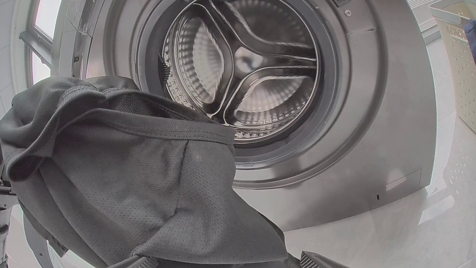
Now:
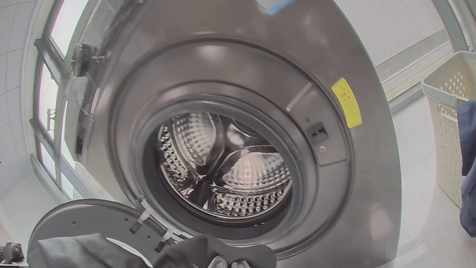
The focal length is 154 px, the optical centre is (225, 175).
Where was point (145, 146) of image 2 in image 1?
[149, 44]
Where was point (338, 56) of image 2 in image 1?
out of view
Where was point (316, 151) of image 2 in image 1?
[342, 16]
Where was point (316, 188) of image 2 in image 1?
[349, 64]
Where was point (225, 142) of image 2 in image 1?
[234, 72]
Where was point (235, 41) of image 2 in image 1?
out of view
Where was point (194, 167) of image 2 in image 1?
[200, 105]
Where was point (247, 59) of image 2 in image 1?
out of view
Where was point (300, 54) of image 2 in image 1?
out of view
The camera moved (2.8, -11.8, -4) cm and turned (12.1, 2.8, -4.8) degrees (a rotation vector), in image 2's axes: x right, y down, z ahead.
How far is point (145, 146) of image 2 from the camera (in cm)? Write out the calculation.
Same point in image 1: (149, 44)
Lens distortion: too large to triangulate
Depth by eye ≈ 25.1 cm
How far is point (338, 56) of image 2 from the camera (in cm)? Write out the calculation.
Same point in image 1: out of view, so can't triangulate
Depth by eye ≈ 10.8 cm
